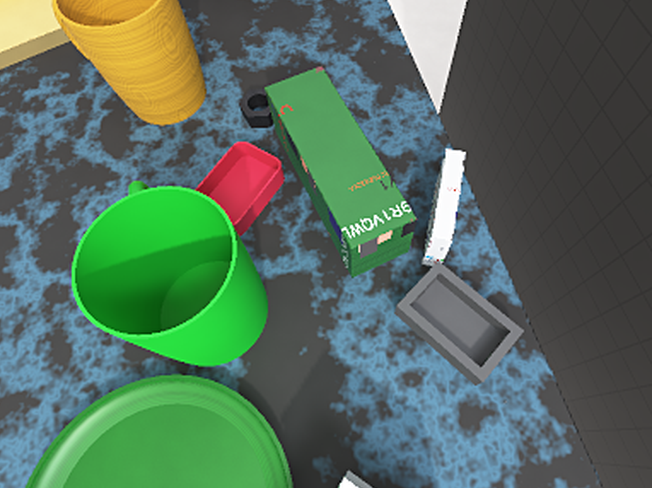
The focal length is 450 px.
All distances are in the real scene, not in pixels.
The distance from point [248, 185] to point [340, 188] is 11 cm.
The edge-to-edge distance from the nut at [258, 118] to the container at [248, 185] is 3 cm.
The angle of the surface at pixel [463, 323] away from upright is 90°.
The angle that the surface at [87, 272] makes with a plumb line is 0°.
